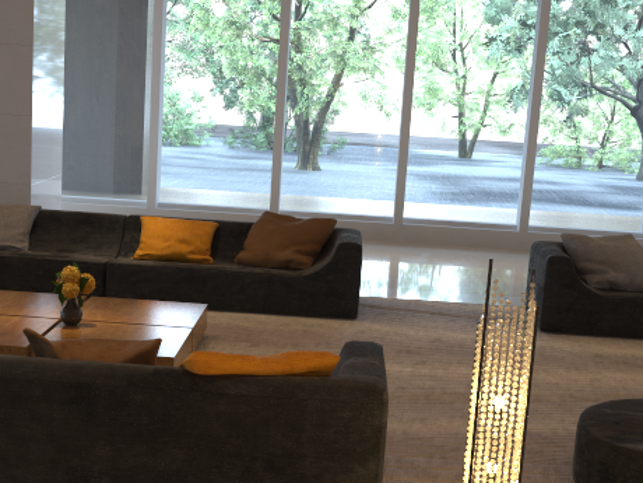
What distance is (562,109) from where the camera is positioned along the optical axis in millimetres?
13839

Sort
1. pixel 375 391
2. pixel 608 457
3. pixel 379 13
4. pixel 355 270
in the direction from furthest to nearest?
pixel 379 13 → pixel 355 270 → pixel 608 457 → pixel 375 391

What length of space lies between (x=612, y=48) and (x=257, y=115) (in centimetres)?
390

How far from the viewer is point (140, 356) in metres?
5.02

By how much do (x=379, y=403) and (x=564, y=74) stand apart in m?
9.59

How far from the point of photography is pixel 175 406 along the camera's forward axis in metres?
4.82

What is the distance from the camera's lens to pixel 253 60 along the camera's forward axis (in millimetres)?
13847

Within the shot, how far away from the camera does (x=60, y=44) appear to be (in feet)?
40.3

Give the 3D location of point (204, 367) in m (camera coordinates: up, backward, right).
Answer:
(-0.49, -4.80, -0.46)

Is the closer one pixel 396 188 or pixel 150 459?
pixel 150 459

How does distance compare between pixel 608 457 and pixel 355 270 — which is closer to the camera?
pixel 608 457

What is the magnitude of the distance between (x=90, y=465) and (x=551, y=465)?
2.28 meters

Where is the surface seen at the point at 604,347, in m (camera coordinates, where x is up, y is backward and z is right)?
(-0.75, -8.73, 1.97)

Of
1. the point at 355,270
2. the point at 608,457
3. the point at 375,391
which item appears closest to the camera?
the point at 375,391

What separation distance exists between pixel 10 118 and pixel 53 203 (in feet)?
4.18

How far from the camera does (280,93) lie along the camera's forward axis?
13665 mm

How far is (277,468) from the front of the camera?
484cm

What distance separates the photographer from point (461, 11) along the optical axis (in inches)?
541

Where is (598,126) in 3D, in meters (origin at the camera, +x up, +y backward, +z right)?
(1.24, -13.85, 3.02)

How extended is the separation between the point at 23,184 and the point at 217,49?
131 inches

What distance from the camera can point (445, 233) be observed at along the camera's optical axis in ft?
45.3

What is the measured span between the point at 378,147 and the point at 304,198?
99 centimetres

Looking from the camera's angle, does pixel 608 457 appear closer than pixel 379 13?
Yes
